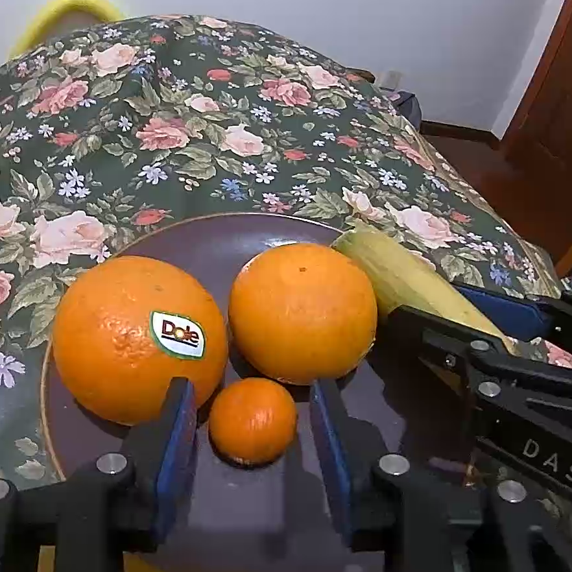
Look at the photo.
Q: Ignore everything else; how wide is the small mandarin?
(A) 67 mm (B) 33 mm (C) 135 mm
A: (B)
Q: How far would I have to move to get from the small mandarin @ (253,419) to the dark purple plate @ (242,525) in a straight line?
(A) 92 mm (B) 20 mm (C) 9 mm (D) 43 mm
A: (D)
